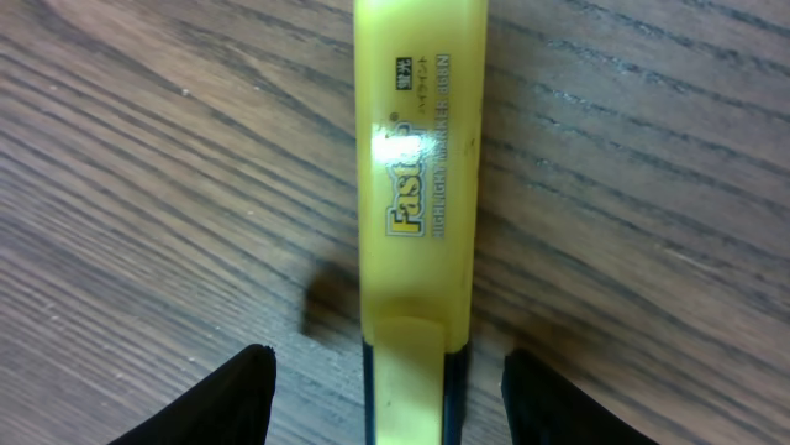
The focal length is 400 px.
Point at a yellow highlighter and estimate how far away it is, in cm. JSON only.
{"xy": [417, 36], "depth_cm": 7.1}
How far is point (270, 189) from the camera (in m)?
0.100
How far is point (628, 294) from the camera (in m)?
0.091
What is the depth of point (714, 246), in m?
0.085
